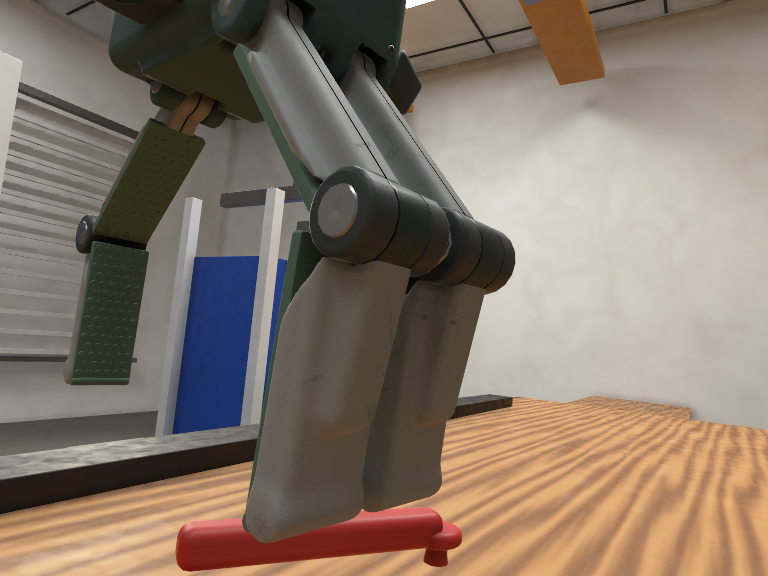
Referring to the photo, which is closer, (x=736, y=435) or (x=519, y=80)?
(x=736, y=435)

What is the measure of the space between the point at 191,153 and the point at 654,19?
17.331 feet

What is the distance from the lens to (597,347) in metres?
4.26

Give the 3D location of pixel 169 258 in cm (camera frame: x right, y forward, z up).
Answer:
(-260.5, 620.4, 35.8)

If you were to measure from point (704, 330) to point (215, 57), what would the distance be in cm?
449.4

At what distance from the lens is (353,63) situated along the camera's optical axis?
174 millimetres

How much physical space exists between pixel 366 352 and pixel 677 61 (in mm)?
5152

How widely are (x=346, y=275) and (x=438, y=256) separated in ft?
0.07

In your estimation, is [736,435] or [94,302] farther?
[736,435]

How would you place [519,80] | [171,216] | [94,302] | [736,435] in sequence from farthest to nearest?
[171,216] > [519,80] > [736,435] > [94,302]

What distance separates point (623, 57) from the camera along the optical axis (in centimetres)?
446.6

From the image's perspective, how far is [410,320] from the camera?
0.442 ft

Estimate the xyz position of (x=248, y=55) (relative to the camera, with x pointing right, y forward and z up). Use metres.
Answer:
(-0.037, 0.141, 0.064)

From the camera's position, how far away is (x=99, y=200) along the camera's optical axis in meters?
5.47

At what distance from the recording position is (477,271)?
133mm

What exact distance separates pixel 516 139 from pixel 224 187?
13.027 ft

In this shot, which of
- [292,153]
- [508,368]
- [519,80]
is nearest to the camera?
[292,153]

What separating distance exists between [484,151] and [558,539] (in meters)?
4.68

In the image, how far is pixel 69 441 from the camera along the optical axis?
168.30 inches

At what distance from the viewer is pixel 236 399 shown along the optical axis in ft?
6.40

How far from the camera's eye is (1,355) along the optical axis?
4.64m

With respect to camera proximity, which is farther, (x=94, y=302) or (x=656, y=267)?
(x=656, y=267)

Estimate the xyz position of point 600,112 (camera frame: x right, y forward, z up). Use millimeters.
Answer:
(1909, 4506, 1548)
